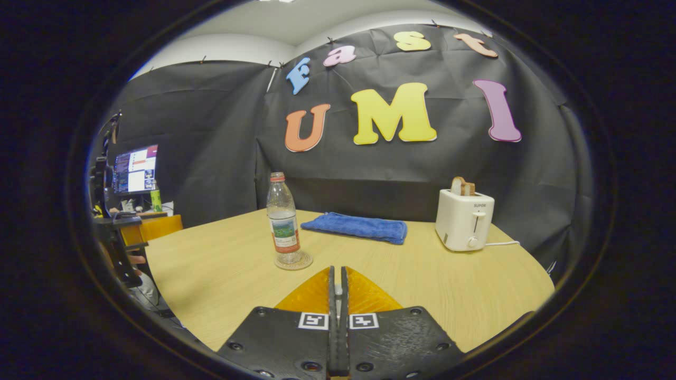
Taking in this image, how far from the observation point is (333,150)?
2.895 feet

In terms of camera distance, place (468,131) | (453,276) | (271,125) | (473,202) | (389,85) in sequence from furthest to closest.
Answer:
(271,125), (389,85), (468,131), (473,202), (453,276)

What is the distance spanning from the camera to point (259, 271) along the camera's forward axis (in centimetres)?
34.1

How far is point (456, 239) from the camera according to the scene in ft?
1.259

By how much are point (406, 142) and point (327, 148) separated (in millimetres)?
429

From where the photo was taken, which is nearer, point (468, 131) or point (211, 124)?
point (468, 131)

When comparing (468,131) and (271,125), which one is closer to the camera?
(468,131)

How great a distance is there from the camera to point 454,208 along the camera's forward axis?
39.0cm

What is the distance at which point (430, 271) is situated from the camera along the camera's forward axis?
31.8 cm

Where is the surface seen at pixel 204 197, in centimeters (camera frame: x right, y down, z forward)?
(-90.3, -7.4, 94.4)

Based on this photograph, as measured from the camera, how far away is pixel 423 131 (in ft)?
1.949

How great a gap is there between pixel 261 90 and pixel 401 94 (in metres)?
1.222

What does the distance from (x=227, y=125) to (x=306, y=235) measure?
3.700 feet

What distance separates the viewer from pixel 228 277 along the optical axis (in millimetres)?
300

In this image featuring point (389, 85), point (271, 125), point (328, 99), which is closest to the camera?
point (389, 85)

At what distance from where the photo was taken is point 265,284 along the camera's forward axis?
0.294m

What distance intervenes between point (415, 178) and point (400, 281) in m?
0.518

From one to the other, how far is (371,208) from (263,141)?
1.008m

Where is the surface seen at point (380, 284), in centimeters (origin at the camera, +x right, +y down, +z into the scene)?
(8.7, 17.1, 29.9)

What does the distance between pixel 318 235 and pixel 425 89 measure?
830 millimetres

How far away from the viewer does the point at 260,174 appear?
1267 mm

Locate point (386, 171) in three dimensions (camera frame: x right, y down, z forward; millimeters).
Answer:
(227, -179, 737)

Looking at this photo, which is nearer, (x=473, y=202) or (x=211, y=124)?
(x=473, y=202)
